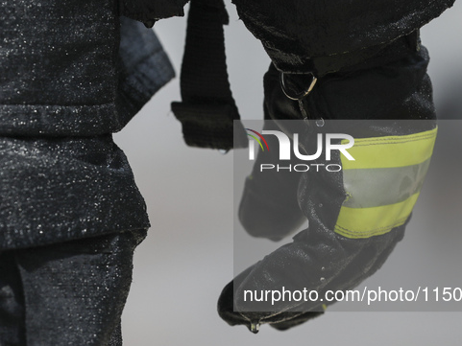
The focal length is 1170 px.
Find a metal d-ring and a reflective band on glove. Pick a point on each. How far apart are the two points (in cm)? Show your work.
Metal d-ring: pixel (300, 94), depth ≈ 97.6 cm
Reflective band on glove: pixel (382, 182), depth ≈ 98.5 cm
Offset across the image ≈ 10.1 cm
Depth offset = 98.5 - 97.6 = 0.9 cm
Total distance = sqrt(offset across the image^2 + depth offset^2) = sqrt(10.1^2 + 0.9^2) = 10.1 cm
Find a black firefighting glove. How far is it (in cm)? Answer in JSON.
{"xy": [336, 186], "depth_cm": 97.4}
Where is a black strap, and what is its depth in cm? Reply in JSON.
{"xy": [206, 72], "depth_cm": 115.2}
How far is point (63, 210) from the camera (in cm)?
83.2
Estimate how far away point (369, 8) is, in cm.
87.8
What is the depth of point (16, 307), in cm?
83.1
